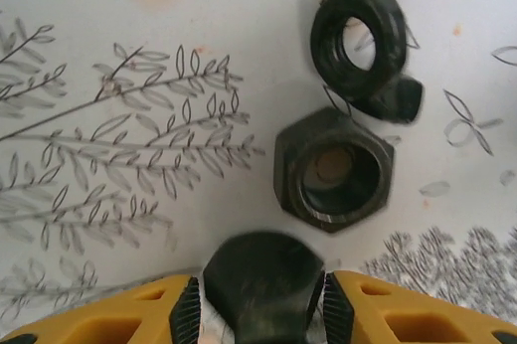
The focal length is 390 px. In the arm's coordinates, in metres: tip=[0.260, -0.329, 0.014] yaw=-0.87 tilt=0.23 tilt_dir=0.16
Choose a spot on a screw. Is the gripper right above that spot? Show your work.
Screw: at (263, 291)
Spot straight below the gripper: (262, 293)
Error right in the picture ≈ -0.001 m
Error up in the picture ≈ 0.007 m
Picture right, in the arm's axes = (cos(yaw), sin(yaw)) = (cos(-0.87), sin(-0.87)) = (0.645, -0.764)
Picture up, in the arm's axes = (-sin(yaw), cos(yaw)) = (0.764, 0.645)
Move = error right · picture right + error up · picture up = -0.001 · (0.645, -0.764) + 0.007 · (0.764, 0.645) = (0.005, 0.005) m
Goal = tip + move = (0.260, -0.329) + (0.005, 0.005) = (0.265, -0.324) m
Distance to move = √(0.005² + 0.005²) = 0.007 m
Lined up (within 0.02 m)? 0.007 < 0.02, so yes
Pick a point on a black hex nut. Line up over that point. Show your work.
Black hex nut: at (331, 169)
Spot straight below the gripper: (262, 293)
Error right in the picture ≈ 0.019 m
Error up in the picture ≈ 0.029 m
Picture right, in the arm's axes = (cos(yaw), sin(yaw)) = (cos(-0.87), sin(-0.87)) = (0.645, -0.764)
Picture up, in the arm's axes = (-sin(yaw), cos(yaw)) = (0.764, 0.645)
Move = error right · picture right + error up · picture up = 0.019 · (0.645, -0.764) + 0.029 · (0.764, 0.645) = (0.034, 0.004) m
Goal = tip + move = (0.260, -0.329) + (0.034, 0.004) = (0.294, -0.325) m
Distance to move = √(0.034² + 0.004²) = 0.034 m
Lined up before the move (within 0.02 m)? 0.034 ≥ 0.02, so no
